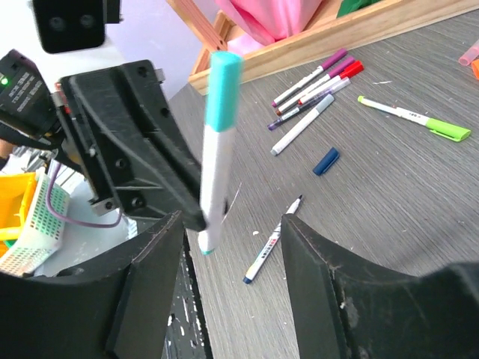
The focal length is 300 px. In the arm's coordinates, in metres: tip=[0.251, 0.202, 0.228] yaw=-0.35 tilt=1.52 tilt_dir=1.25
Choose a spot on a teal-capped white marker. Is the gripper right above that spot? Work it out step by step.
Teal-capped white marker: pixel (227, 63)
Going straight down, the gripper lands at: (350, 306)
Gap right in the picture: about 0.038 m (measured in the arm's xy plane; from this camera angle, the point appears left of the landing spot)
Gap up in the picture: about 0.025 m
Picture right, in the arm's axes = (cos(yaw), sin(yaw)) = (cos(-0.35), sin(-0.35)) = (0.939, -0.343)
Picture up, in the arm's axes = (-sin(yaw), cos(yaw)) = (0.343, 0.939)
Move = gap right * picture right + gap up * picture up = 0.038 * (0.939, -0.343) + 0.025 * (0.343, 0.939) = (0.044, 0.010) m
Target = tip + move = (0.251, 0.202) + (0.044, 0.010) = (0.295, 0.212) m
Distance to move = sqrt(0.044^2 + 0.010^2) = 0.045 m
Lined up (within 0.02 m)? 0.045 >= 0.02, so no
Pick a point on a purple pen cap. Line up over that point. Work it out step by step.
Purple pen cap: pixel (349, 60)
Going straight down, the gripper lands at: (350, 306)
Gap right in the picture: about 0.084 m
Gap up in the picture: about 0.337 m
Picture right, in the arm's axes = (cos(yaw), sin(yaw)) = (cos(-0.35), sin(-0.35)) = (0.939, -0.343)
Picture up, in the arm's axes = (-sin(yaw), cos(yaw)) = (0.343, 0.939)
Move = gap right * picture right + gap up * picture up = 0.084 * (0.939, -0.343) + 0.337 * (0.343, 0.939) = (0.194, 0.288) m
Target = tip + move = (0.251, 0.202) + (0.194, 0.288) = (0.445, 0.490) m
Distance to move = sqrt(0.194^2 + 0.288^2) = 0.347 m
Lined up to begin with (within 0.02 m)? 0.347 >= 0.02, so no
